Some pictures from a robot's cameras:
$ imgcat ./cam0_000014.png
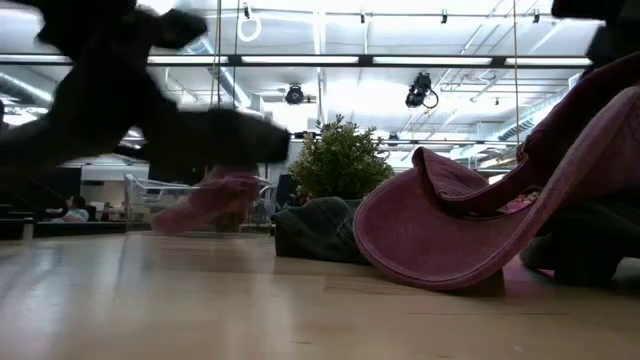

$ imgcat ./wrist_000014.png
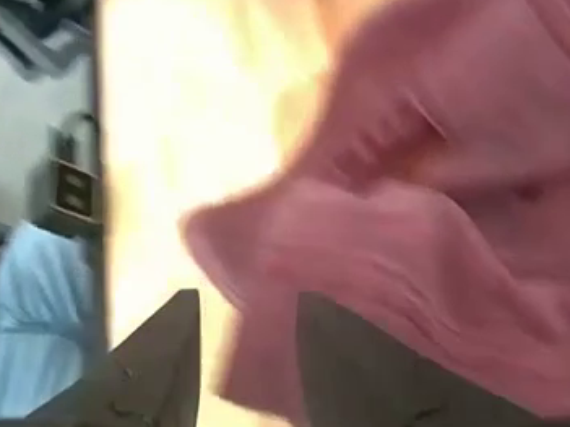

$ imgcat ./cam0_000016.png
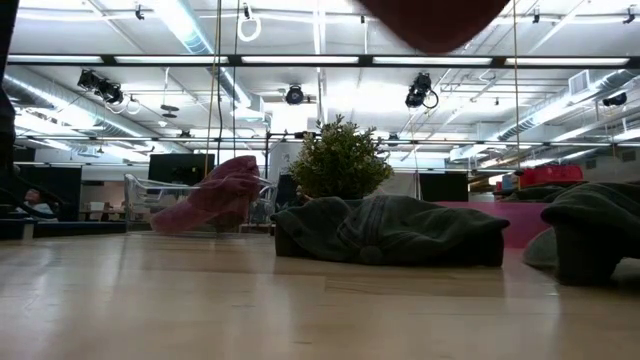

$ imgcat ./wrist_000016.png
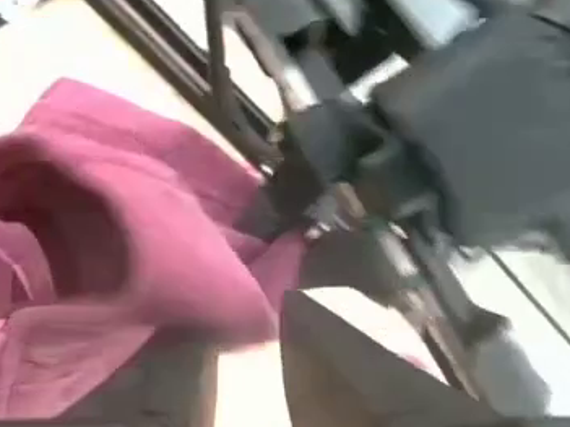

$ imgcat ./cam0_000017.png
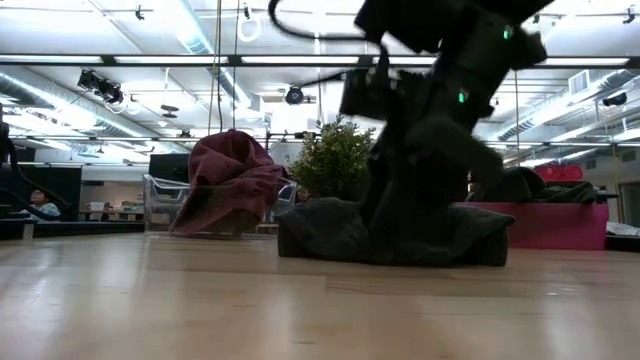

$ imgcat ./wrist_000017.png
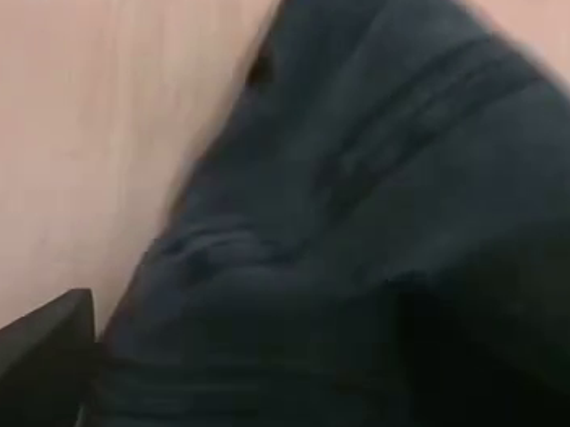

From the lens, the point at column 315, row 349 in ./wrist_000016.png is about 8.4 cm away.
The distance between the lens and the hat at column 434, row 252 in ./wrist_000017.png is 9.8 cm.
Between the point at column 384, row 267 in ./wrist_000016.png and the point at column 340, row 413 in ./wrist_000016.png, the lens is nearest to the point at column 340, row 413 in ./wrist_000016.png.
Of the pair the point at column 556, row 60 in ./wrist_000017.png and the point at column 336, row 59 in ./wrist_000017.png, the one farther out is the point at column 556, row 60 in ./wrist_000017.png.
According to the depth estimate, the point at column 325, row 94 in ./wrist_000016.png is 19.7 cm from the camera.
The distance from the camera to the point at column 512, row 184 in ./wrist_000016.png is 19.1 cm.
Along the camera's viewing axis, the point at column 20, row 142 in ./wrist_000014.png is 209.0 cm out.
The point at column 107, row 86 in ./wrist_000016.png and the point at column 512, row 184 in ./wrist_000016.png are 46.6 cm apart.
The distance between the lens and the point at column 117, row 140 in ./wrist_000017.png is 12.9 cm.
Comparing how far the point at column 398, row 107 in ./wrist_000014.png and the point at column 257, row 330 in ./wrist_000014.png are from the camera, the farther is the point at column 398, row 107 in ./wrist_000014.png.
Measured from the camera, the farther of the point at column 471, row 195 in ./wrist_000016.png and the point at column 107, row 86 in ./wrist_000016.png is the point at column 107, row 86 in ./wrist_000016.png.
